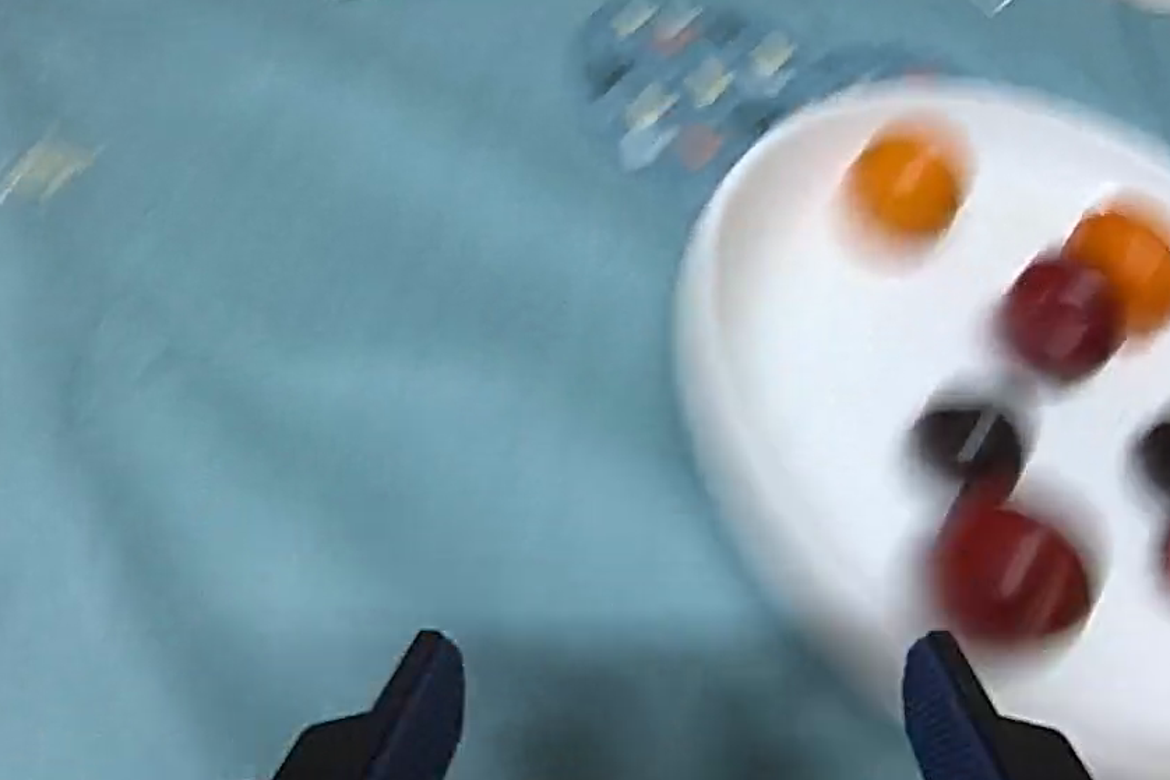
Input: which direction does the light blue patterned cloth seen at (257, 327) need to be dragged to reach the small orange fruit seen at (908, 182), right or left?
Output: right
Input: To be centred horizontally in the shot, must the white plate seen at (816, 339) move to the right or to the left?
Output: left
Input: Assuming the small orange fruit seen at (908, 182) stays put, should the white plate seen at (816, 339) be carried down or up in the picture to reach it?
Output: up
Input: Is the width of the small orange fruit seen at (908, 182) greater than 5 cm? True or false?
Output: false
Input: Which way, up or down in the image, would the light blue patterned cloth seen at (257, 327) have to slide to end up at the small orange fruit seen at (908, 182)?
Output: up
